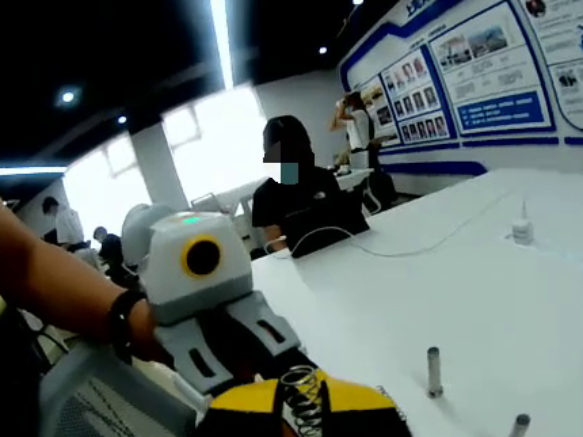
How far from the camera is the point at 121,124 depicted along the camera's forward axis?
416.9cm

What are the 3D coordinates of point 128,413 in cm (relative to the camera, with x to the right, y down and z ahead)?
(-19.4, 21.8, 23.2)

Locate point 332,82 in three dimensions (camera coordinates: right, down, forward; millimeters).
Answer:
(729, -2521, 4787)

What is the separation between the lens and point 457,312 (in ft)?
1.028

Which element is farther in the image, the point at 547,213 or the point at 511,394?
the point at 547,213

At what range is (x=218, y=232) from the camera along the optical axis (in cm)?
17.7

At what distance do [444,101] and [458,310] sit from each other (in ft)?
9.749

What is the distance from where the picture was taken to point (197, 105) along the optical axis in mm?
4431

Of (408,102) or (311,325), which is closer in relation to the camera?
(311,325)

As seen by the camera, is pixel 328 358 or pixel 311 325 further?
pixel 311 325

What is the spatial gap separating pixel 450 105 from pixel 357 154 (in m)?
1.185

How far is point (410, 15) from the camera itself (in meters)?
2.353

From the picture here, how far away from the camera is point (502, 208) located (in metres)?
0.578

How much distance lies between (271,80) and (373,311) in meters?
4.967

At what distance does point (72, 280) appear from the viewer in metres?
0.243

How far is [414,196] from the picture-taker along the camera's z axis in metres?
3.903

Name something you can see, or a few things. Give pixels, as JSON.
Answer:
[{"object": "spring", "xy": [301, 409]}]

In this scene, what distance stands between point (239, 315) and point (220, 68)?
4727 millimetres
